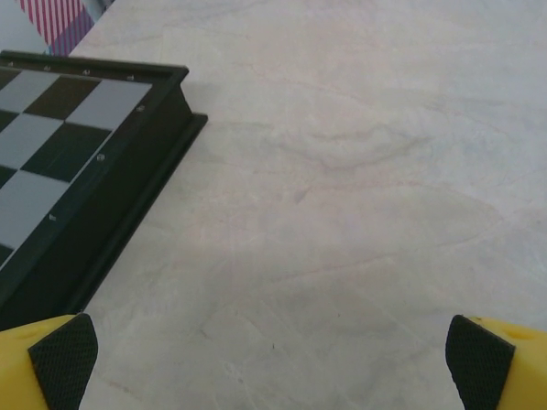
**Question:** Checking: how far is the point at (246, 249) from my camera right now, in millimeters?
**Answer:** Depth: 191 mm.

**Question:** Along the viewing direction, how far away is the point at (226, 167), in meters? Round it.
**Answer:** The depth is 0.23 m.

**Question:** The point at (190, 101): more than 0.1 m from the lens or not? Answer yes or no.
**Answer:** yes

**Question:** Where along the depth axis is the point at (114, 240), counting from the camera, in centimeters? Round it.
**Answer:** It's 20 cm away.

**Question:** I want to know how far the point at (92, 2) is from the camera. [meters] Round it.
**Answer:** The camera is 0.44 m from the point at (92, 2).

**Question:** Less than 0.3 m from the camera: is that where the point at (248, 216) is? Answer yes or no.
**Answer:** yes

